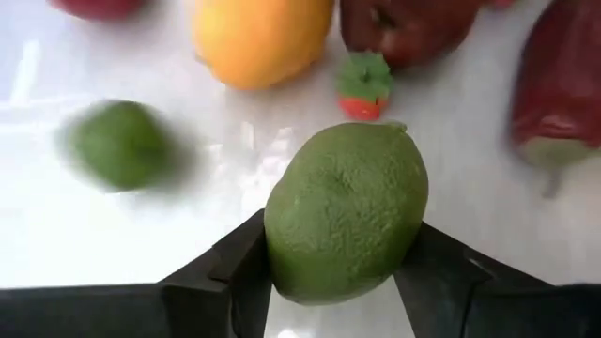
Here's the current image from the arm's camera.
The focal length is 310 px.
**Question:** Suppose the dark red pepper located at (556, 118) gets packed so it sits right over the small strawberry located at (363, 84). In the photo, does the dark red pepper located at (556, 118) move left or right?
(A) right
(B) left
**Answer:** B

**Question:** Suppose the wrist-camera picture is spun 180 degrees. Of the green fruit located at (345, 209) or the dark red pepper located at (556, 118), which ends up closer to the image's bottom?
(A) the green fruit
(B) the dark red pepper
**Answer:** B

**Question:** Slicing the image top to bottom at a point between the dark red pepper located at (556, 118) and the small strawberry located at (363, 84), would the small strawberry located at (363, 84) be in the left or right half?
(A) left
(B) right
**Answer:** A

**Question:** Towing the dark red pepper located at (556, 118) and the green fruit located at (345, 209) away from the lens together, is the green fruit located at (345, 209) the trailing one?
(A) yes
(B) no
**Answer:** A

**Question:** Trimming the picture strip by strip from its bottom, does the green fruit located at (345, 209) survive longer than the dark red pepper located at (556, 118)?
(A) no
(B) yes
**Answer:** A

